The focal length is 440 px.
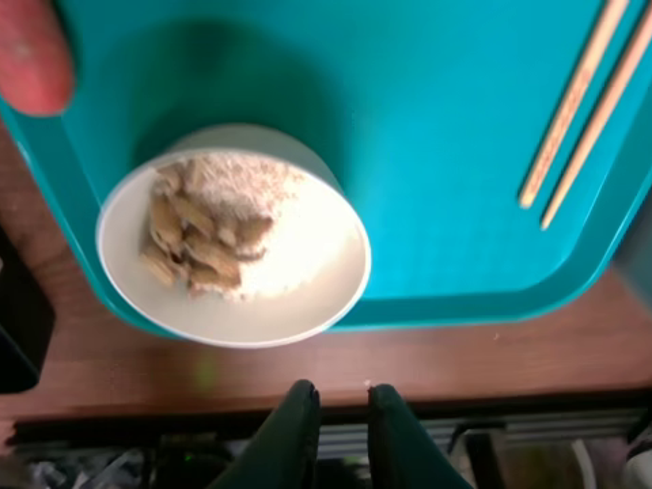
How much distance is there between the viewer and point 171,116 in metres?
0.201

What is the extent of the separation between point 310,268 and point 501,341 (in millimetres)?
183

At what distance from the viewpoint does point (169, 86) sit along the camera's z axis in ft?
0.631

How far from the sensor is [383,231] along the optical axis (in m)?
0.252

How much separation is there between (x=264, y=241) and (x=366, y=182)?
6.0 cm

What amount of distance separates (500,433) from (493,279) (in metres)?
0.196

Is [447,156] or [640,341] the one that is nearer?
[447,156]

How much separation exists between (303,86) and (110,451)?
0.339 metres

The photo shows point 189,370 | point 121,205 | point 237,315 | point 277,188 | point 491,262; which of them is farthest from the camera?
point 189,370

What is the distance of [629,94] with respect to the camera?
0.658 feet

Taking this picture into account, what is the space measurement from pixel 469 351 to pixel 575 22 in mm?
238

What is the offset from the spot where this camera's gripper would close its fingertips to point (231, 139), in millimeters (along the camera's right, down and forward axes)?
(-40, -76, 81)

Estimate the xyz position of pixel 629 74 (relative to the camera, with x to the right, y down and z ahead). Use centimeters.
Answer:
(13.5, -7.6, 18.8)

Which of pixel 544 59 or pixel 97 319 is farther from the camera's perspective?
pixel 97 319

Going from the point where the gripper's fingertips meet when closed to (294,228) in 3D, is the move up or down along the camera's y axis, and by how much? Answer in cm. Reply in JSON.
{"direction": "up", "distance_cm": 4.2}

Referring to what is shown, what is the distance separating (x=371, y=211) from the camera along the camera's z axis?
0.242m

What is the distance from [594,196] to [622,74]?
2.88 inches

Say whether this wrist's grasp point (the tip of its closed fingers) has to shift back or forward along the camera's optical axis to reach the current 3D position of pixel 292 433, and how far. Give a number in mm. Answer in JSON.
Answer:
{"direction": "back", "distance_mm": 26}

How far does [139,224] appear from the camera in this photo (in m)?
0.209

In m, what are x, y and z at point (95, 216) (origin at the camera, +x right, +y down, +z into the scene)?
(-0.119, -0.014, 0.232)

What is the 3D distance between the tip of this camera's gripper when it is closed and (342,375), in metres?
0.268

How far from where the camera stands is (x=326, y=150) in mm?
215

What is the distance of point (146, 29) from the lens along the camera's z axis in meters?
0.177

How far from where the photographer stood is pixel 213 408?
37.8 cm

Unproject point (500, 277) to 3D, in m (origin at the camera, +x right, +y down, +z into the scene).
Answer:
(0.113, 0.022, 0.281)

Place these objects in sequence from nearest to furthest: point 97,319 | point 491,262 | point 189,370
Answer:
point 491,262
point 97,319
point 189,370

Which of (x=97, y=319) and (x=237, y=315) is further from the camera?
(x=97, y=319)
